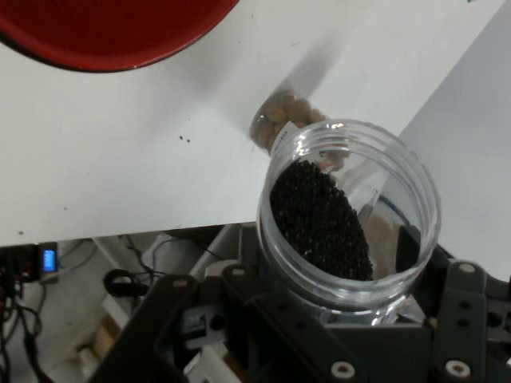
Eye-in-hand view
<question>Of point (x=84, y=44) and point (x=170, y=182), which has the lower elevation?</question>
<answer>point (x=170, y=182)</answer>
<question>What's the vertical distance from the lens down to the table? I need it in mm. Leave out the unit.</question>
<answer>215</answer>
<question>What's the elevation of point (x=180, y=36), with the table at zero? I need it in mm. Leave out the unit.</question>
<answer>58</answer>
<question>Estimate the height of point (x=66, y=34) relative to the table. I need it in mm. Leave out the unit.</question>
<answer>52</answer>
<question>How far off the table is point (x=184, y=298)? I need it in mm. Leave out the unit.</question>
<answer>169</answer>
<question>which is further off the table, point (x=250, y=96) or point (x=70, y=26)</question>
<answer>point (x=70, y=26)</answer>
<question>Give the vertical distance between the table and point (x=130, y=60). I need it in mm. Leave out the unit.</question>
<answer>60</answer>
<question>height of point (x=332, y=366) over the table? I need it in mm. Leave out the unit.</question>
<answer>209</answer>
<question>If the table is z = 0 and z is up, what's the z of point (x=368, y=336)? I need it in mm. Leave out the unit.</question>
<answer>209</answer>
